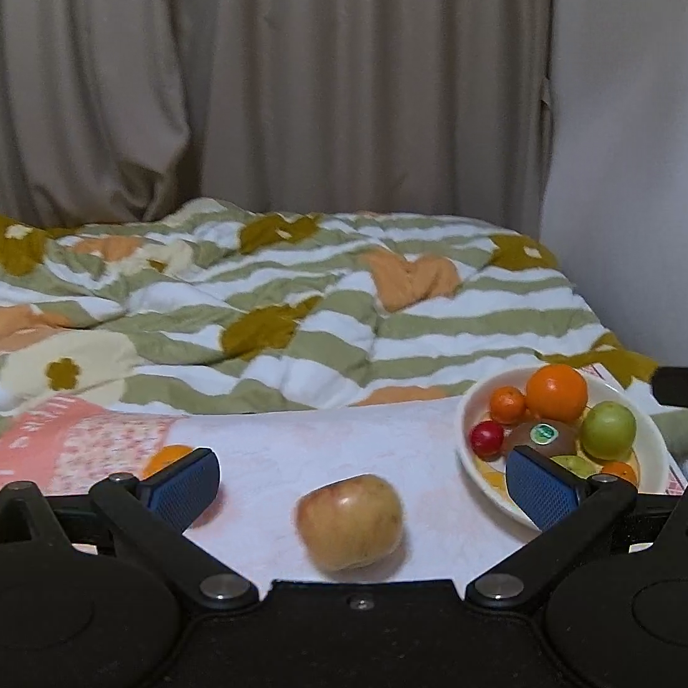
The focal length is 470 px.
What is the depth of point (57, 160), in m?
1.11
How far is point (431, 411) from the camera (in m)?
0.45
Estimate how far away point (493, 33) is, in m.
1.14
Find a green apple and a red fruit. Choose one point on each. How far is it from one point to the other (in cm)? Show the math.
Green apple: at (606, 436), depth ~ 36.3 cm
Red fruit: at (488, 434), depth ~ 38.0 cm
Offset in the image plane ~ 10.6 cm
Depth offset = 38.0 - 36.3 = 1.7 cm
Distance = sqrt(offset in the image plane**2 + depth offset**2) = sqrt(10.6**2 + 1.7**2) = 10.7 cm
